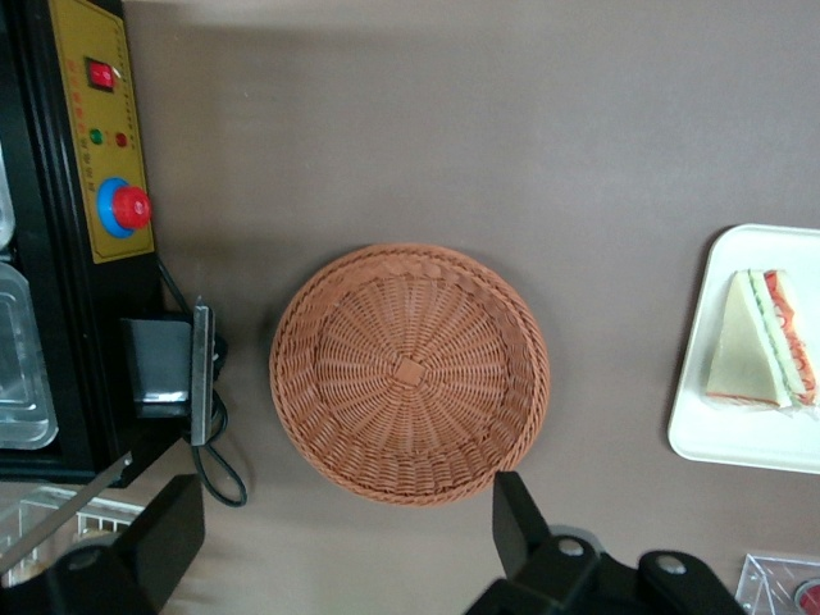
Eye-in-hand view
1. Which side of the sandwich, left or right as the camera sees it, would you poke so that it slides farther from the red button at pixel (132, 204)?
Left
2. Pulling a blind down over this picture from the top, which disappears first: the sandwich or the red button at pixel (132, 204)?
The red button
3. Suppose the sandwich stays put and the red button at pixel (132, 204) is blown toward it. Would the red button at pixel (132, 204) drift to the right in the photo?
Yes
4. Which of the red button at pixel (132, 204) or the basket at pixel (411, 365) would a compact lightbox more easily hold for photographing?
The red button
